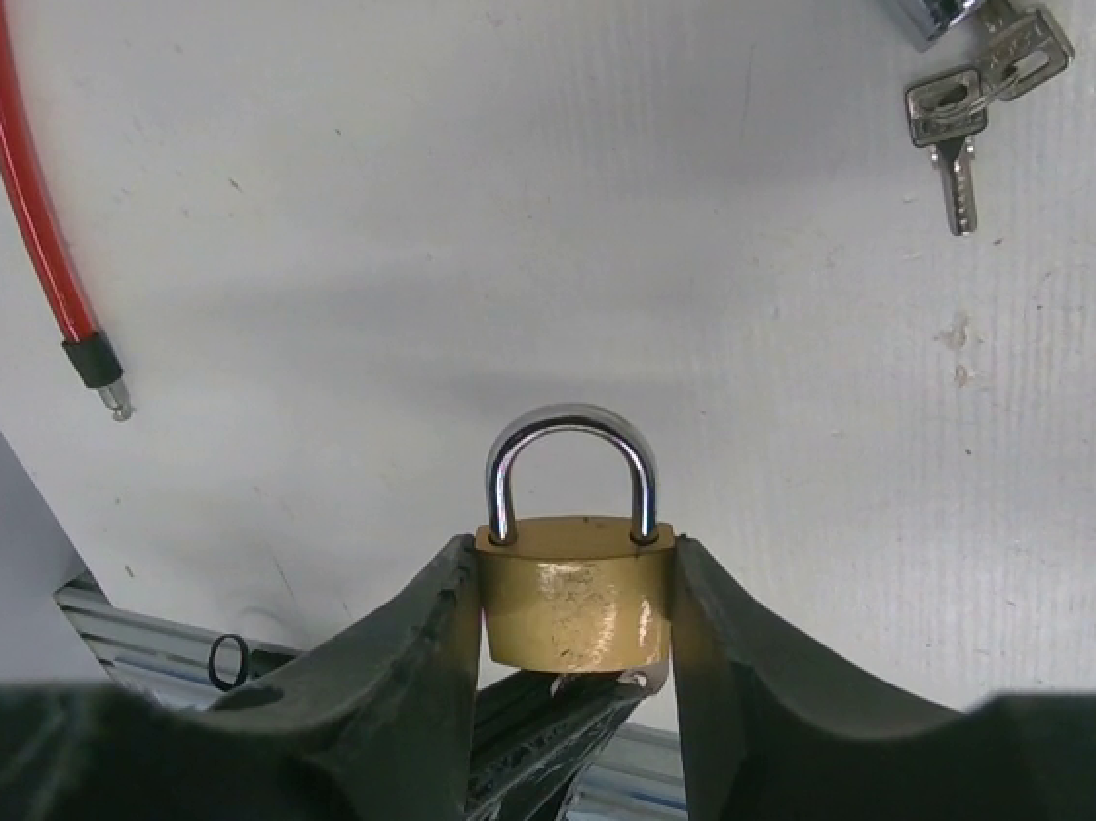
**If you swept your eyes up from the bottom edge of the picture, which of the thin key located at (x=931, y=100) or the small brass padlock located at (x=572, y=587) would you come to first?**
The small brass padlock.

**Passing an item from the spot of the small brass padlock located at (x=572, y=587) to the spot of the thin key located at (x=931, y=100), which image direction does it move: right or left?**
Right.

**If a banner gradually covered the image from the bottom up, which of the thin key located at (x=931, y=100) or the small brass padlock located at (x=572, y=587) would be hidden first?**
The small brass padlock.

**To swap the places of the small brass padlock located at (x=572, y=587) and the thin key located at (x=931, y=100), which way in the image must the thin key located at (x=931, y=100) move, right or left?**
Left.

